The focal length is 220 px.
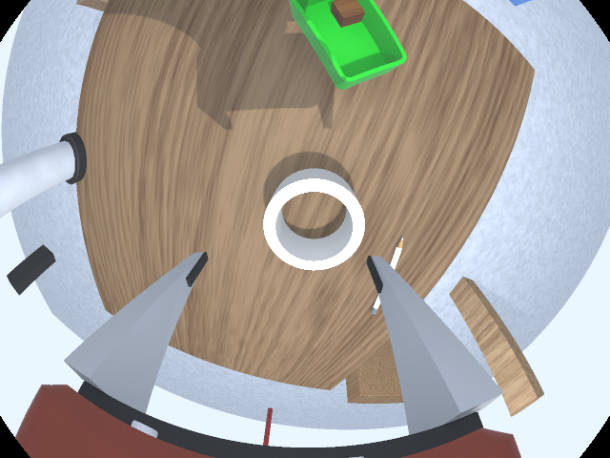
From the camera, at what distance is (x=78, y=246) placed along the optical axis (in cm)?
134.2

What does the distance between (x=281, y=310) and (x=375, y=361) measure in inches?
49.71

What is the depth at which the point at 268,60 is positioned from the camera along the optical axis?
183 millimetres

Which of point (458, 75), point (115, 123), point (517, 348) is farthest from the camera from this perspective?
point (517, 348)

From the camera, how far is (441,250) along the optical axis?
278mm

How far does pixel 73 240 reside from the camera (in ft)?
4.322

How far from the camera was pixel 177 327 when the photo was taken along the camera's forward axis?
0.387 m

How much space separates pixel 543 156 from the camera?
0.847 meters

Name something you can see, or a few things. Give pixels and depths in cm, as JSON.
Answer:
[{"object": "cube", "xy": [347, 11], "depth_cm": 13.5}, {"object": "pencil", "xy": [394, 264], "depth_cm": 28.0}, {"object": "tray", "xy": [349, 42], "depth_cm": 16.9}]

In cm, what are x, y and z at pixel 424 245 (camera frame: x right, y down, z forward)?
(16.4, 2.3, 27.5)

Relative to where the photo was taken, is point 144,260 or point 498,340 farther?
point 498,340

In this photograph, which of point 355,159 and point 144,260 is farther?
point 144,260

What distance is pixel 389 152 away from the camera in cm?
22.4

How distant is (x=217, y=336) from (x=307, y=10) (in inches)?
20.86

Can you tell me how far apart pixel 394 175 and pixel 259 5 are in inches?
9.85

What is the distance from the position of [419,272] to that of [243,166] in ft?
0.922

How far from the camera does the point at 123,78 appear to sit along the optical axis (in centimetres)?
17.8

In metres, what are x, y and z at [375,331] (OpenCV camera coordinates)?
(0.126, 0.185, 0.358)
